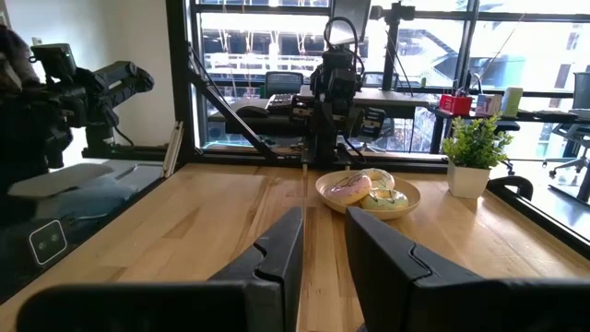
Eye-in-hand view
(1) What's the distance from my viewpoint to the spot at x=164, y=84 (m)?
Solution: approx. 3.17 m
(2) What's the distance from my viewpoint to the spot at x=185, y=278 (m)?
Solution: approx. 0.36 m
(3) What's the distance from my viewpoint to the spot at x=452, y=48 (m)?
Solution: approx. 3.20 m
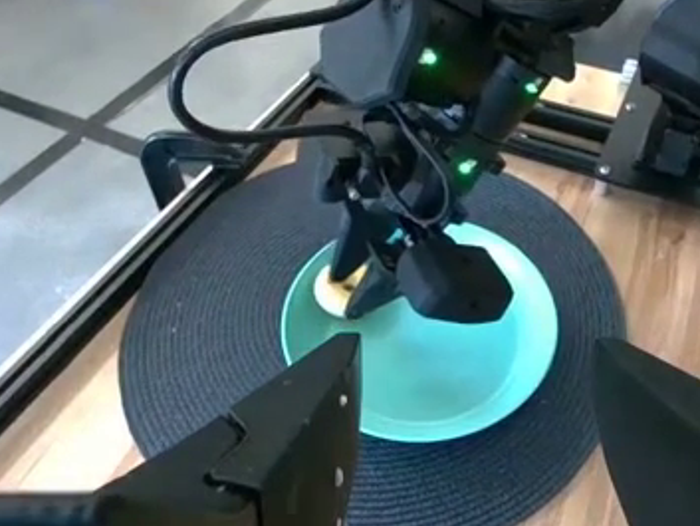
(4) What's the distance from my viewpoint to the spot at x=409, y=272 (m)?
Solution: approx. 0.36 m
(5) What's the distance from my viewpoint to the spot at x=387, y=439 (m)?
Solution: approx. 0.42 m
(6) What's the distance from my viewpoint to the spot at x=445, y=429 (m)?
Solution: approx. 0.42 m
